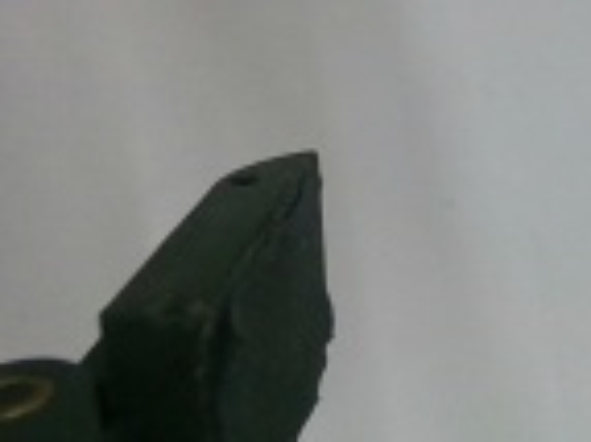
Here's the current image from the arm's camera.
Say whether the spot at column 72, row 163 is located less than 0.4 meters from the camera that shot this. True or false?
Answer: true
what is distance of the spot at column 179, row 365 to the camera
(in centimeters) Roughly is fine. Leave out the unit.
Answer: 7
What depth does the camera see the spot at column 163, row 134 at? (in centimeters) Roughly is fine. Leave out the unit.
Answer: 23
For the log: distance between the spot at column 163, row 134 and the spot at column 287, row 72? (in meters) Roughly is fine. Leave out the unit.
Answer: 0.05
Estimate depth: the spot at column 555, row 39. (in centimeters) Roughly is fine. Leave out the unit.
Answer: 35
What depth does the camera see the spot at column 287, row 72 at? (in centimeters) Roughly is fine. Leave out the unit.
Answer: 26
